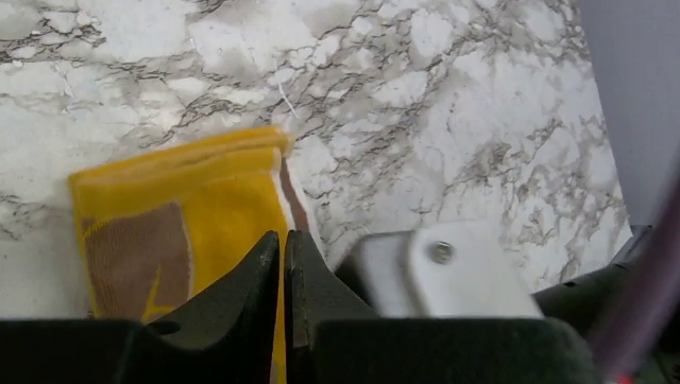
The distance between the camera and the flat yellow towel at (171, 210) comes out to 22.8 cm.
The range from the camera to pixel (329, 31) is 33.0 cm.
Seen from the camera, pixel (43, 201) lies at a depth of 19.6 cm.
In camera coordinates, pixel (531, 97) has a depth of 54.1 cm.
Pixel (561, 215) is at a depth of 55.9 cm.
In camera coordinates, pixel (587, 6) has a depth of 69.1 cm.
Looking through the camera, pixel (96, 285) is about 20.5 cm away.
Measured from the camera, pixel (86, 224) is 20.4 cm away.
